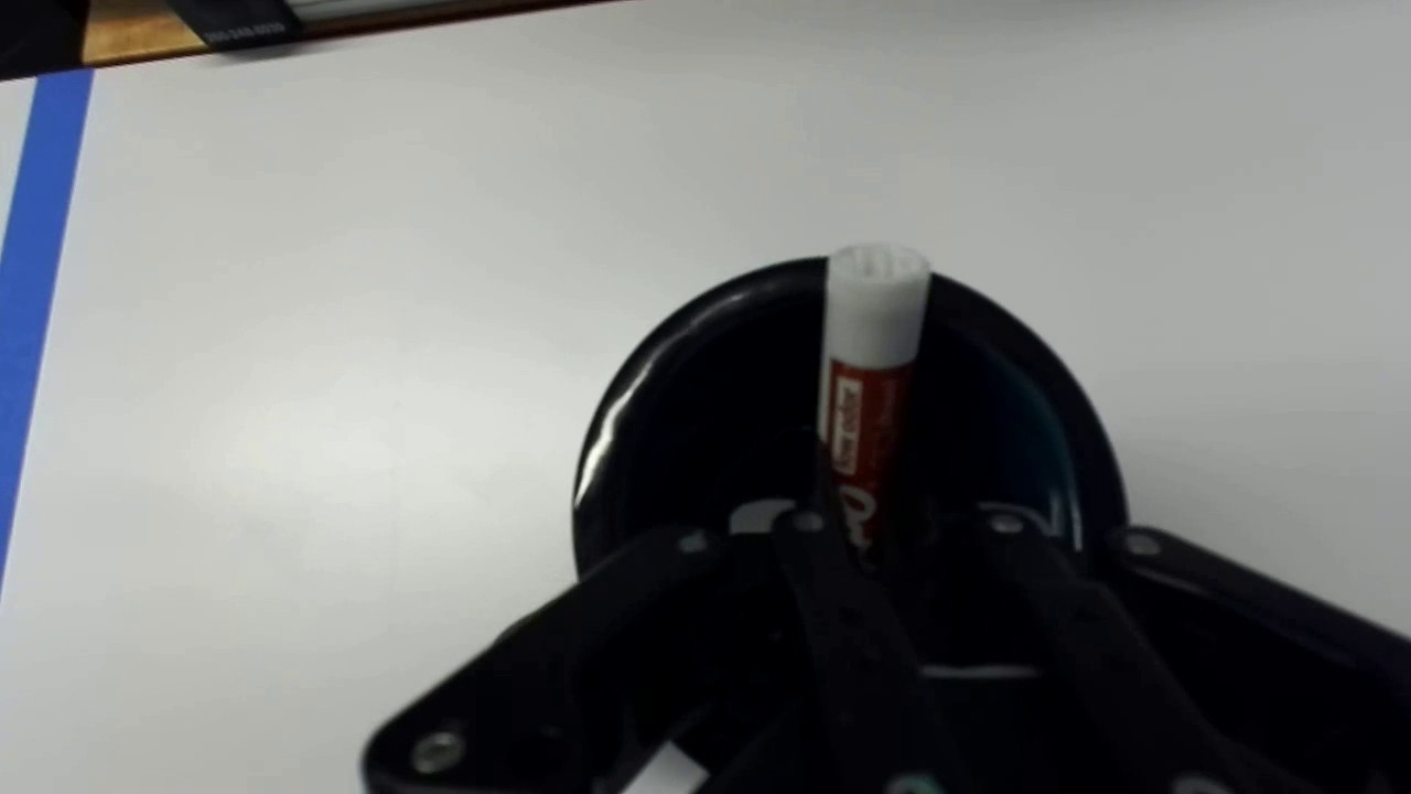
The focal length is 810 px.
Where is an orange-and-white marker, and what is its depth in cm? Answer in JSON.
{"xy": [879, 274], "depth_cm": 14.7}
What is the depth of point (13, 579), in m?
0.260
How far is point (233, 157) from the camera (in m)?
0.297
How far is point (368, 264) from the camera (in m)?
0.279
